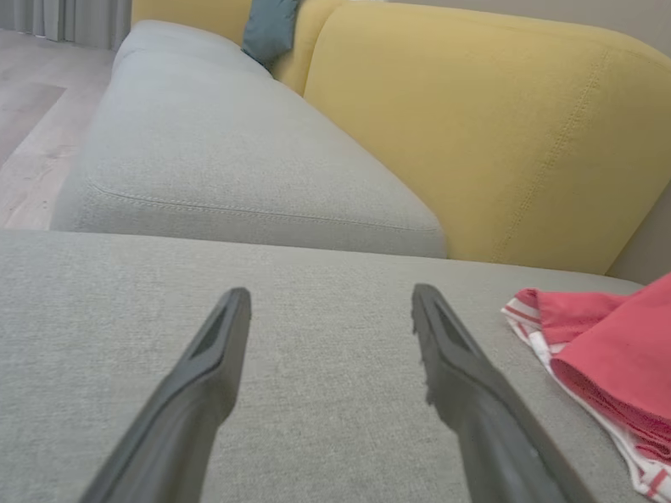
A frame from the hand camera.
How far does the camera sit from the rounded yellow backrest near x=489, y=117, in millimeters?
683
Give the depth of the spot at x=572, y=391 relative to the camera. Use millimeters.
279
What's the distance to the spot at x=105, y=434 from the camera position, in millimeters?
172
So how far away from us is the spot at x=310, y=58 in this picture, in millimeters?
1499
Which object has the greater depth, the spot at x=477, y=471 or the spot at x=475, y=69?
spot at x=475, y=69
Give me the range from the camera to the spot at x=406, y=89. Use millimeters.
908
How far away from the viewer does the spot at x=138, y=59 sit, in millimeters?
1122
